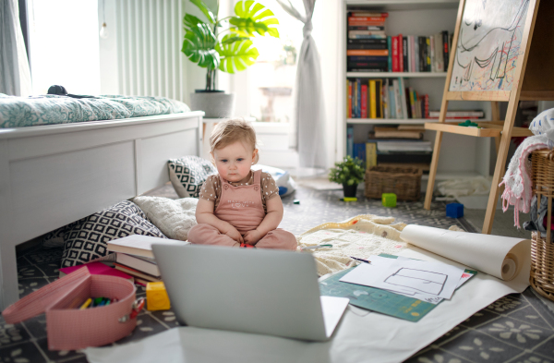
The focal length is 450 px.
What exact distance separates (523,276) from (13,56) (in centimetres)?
251

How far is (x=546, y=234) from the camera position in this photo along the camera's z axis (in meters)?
1.28

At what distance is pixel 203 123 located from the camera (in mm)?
3125

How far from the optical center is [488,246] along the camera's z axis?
1.38 metres

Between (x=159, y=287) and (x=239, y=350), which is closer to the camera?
(x=239, y=350)

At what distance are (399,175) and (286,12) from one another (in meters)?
1.56

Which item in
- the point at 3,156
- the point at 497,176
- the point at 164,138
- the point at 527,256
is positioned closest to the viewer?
the point at 3,156

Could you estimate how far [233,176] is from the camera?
1470mm

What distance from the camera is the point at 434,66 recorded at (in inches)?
119

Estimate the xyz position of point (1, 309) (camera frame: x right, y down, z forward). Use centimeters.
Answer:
(-72, 33, 116)

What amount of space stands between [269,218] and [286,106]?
7.71ft

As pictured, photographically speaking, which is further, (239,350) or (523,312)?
(523,312)

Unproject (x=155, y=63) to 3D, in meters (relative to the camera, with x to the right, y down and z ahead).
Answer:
(-0.92, -0.89, 3.36)

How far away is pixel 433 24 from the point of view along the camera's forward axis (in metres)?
3.18

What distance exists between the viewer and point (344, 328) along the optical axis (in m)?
1.06

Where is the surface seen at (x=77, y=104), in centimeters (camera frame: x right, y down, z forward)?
(-69, -26, 154)

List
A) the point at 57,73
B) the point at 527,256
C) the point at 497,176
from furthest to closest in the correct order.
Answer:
the point at 57,73 → the point at 497,176 → the point at 527,256

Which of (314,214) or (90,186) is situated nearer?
(90,186)

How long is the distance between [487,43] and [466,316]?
60.2 inches

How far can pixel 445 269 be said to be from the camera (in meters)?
1.43

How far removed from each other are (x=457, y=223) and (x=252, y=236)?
3.78ft

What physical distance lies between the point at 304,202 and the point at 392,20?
1.57 m

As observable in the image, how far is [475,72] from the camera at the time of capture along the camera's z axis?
87.4 inches
